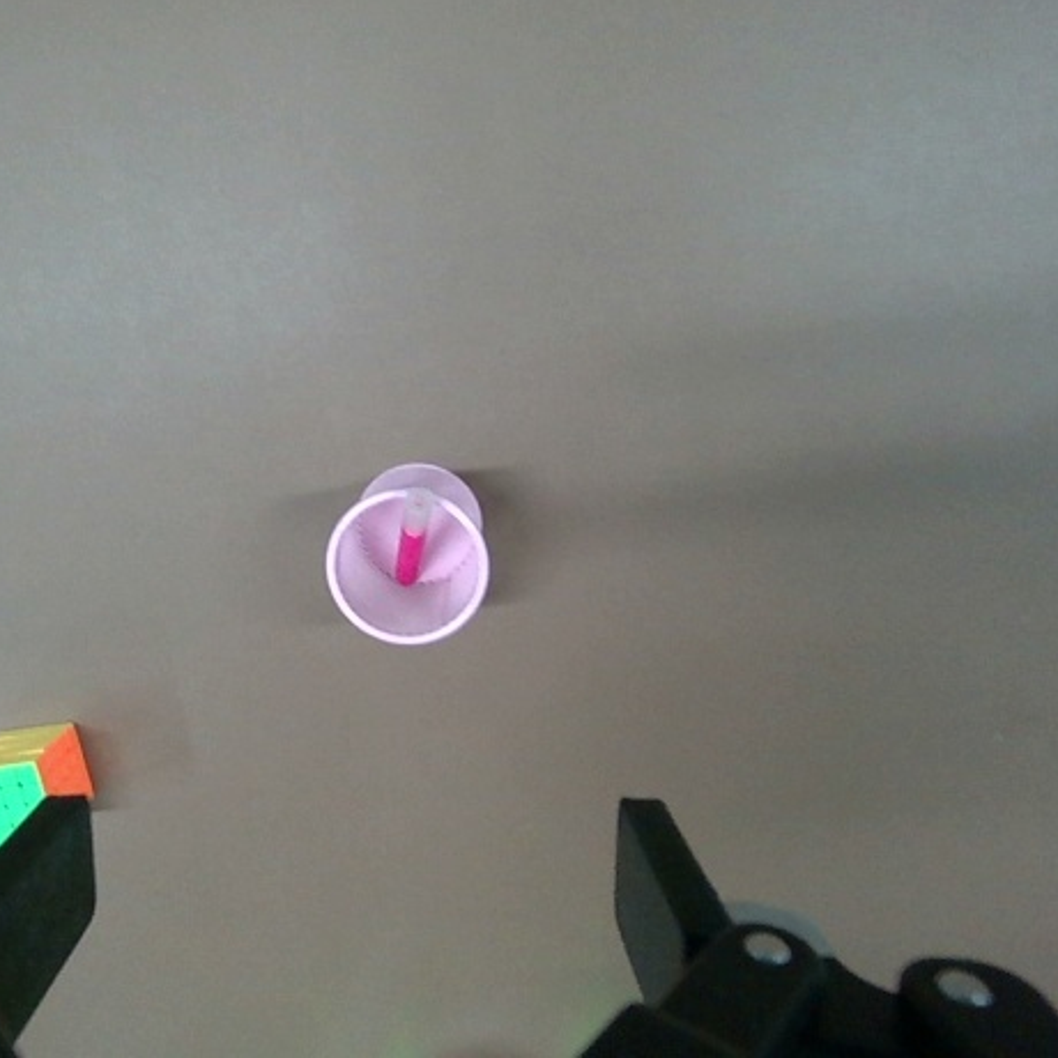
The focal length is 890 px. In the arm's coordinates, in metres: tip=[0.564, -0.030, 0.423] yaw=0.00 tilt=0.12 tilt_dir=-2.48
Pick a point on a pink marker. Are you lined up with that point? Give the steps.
Pink marker: at (417, 504)
Going straight down, the gripper lands at: (459, 504)
Offset right in the picture ≈ -0.018 m
Offset up in the picture ≈ 0.015 m
Picture right, in the arm's axes = (cos(yaw), sin(yaw)) = (cos(0.00), sin(0.00)) = (1.000, 0.000)
Picture up, in the arm's axes = (-sin(yaw), cos(yaw)) = (0.000, 1.000)
Move = offset right × picture right + offset up × picture up = -0.018 × (1.000, 0.000) + 0.015 × (0.000, 1.000) = (-0.018, 0.015) m
Goal = tip + move = (0.564, -0.030) + (-0.018, 0.015) = (0.546, -0.015) m
Length of the move = √((-0.018)² + 0.015²) = 0.023 m
Lined up (within 0.02 m)? 0.023 ≥ 0.02, so no
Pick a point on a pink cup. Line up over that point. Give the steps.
Pink cup: at (428, 610)
Going straight down, the gripper lands at: (459, 504)
Offset right in the picture ≈ -0.017 m
Offset up in the picture ≈ -0.058 m
Picture right, in the arm's axes = (cos(yaw), sin(yaw)) = (cos(0.00), sin(0.00)) = (1.000, 0.000)
Picture up, in the arm's axes = (-sin(yaw), cos(yaw)) = (0.000, 1.000)
Move = offset right × picture right + offset up × picture up = -0.017 × (1.000, 0.000) + (-0.058) × (0.000, 1.000) = (-0.017, -0.058) m
Goal = tip + move = (0.564, -0.030) + (-0.017, -0.058) = (0.547, -0.088) m
Length of the move = √((-0.017)² + (-0.058)²) = 0.060 m
Already lined up (within 0.02 m)? 0.060 ≥ 0.02, so no
